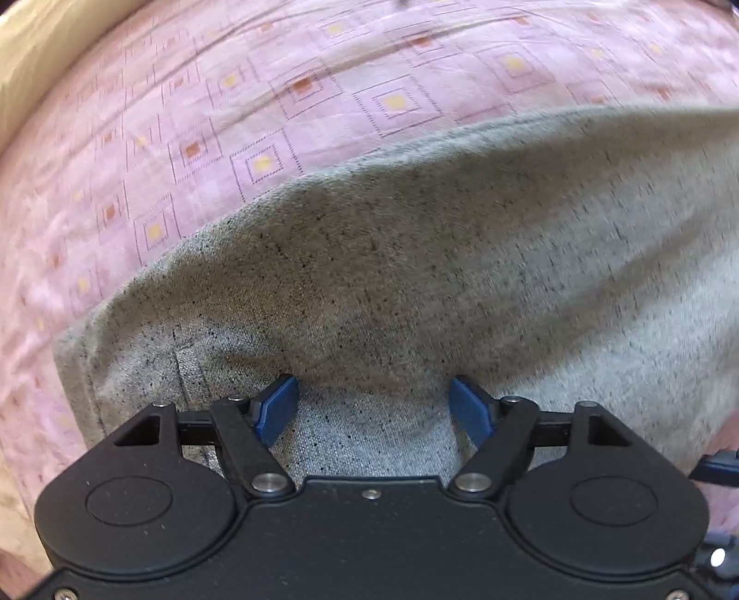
The distance between the lens and the pink patterned bedspread at [230, 115] is 18 centimetres.
The distance from the camera to pixel [419, 236] is 13 centimetres.
A string stretched from the pink patterned bedspread at [230, 115] to pixel [281, 267] would measure 13 centimetres.
In camera coordinates, pixel [133, 439] has a depth of 7 centimetres.
The 3D distance between pixel [133, 439] and pixel [419, 236] comes to 12 centimetres.
